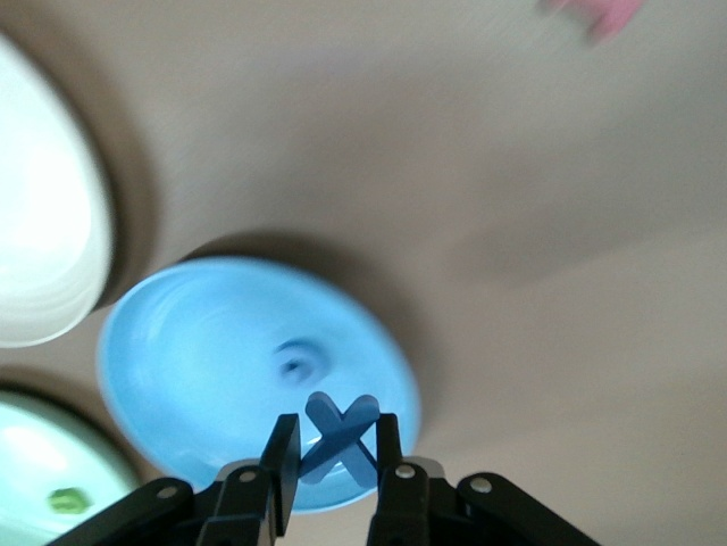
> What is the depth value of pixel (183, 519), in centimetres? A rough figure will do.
11 cm.
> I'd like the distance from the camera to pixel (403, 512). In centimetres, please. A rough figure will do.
9 cm.
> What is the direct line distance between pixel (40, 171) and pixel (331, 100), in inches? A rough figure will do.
7 in.
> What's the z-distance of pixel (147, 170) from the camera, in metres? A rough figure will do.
0.23 m.
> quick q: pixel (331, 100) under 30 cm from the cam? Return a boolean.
True
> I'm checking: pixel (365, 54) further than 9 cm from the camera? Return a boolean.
True
